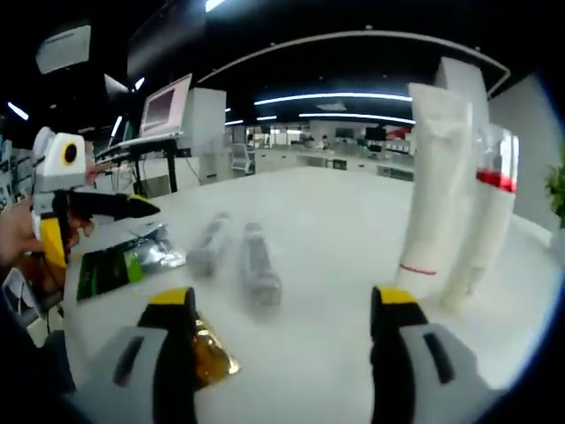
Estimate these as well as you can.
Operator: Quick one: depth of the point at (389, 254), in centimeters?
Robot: Approximately 20.5 cm.
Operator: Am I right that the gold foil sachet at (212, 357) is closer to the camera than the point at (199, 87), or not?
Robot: Yep.
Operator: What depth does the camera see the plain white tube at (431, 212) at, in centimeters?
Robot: Approximately 10.8 cm.
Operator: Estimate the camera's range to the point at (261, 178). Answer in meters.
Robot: Approximately 0.669 m.
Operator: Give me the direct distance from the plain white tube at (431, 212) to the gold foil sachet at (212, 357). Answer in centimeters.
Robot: Approximately 18.6 cm.
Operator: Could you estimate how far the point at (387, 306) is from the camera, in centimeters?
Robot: Approximately 7.0 cm.
